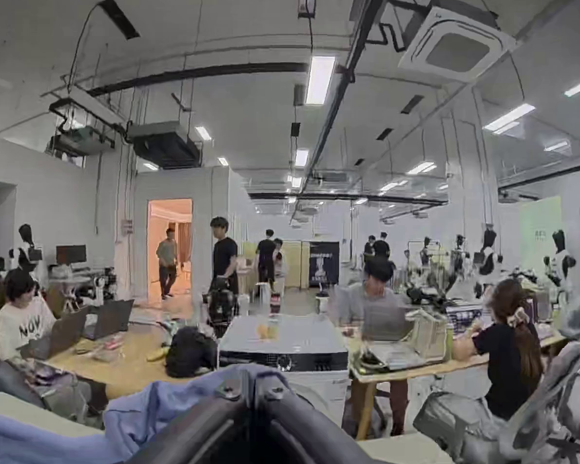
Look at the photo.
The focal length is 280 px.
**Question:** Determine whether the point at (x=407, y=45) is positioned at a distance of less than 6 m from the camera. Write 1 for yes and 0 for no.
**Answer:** 1

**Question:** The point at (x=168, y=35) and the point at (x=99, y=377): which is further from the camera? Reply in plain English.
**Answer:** Of the point at (x=168, y=35) and the point at (x=99, y=377), the one farther from the camera is the point at (x=168, y=35).

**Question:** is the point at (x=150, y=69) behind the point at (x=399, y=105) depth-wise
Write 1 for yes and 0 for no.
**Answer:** 0

